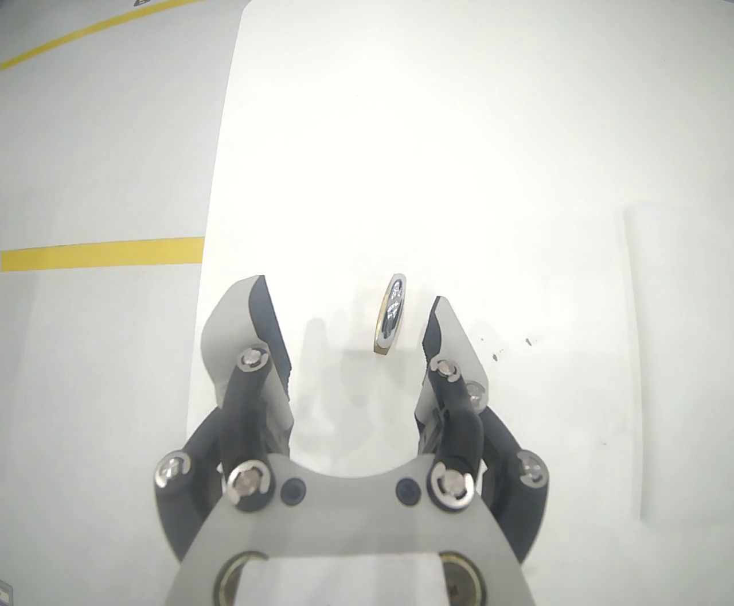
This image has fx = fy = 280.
Q1. What's the range from the camera to the spot at column 514, row 165? Round it.
A1. 0.19 m.

Q2. The spot at column 313, row 434 is it farther from camera than the spot at column 95, row 242?
A2. Nope.

Q3. Does the spot at column 95, row 368 lie farther from the camera than the spot at column 307, row 259?
A3. Yep.

Q4. What depth does the camera see the spot at column 399, row 251 at? Round it.
A4. 0.19 m.

Q5. How far are the spot at column 399, row 251 and the spot at column 307, row 259 from each other? Round it.
A5. 0.07 m.

Q6. Along the viewing direction, how far away is the spot at column 645, row 299? Round it.
A6. 0.17 m.

Q7. Give an estimate of the distance between the spot at column 645, row 299 and the spot at column 313, row 434. Round it.
A7. 0.23 m.

